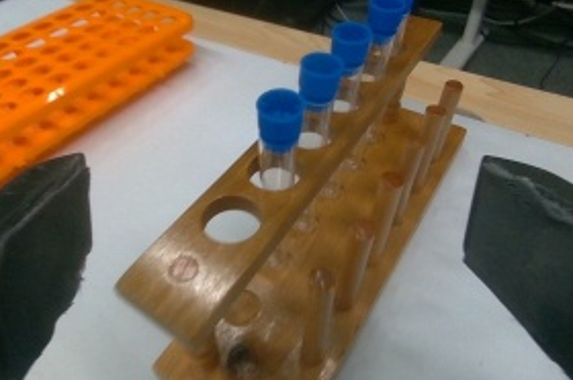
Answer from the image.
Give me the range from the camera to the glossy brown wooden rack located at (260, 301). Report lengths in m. 0.217 m
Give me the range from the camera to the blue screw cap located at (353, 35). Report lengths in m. 0.191 m
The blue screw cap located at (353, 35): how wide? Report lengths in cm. 1.5 cm
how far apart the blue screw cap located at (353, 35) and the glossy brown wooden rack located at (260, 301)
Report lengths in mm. 132 mm
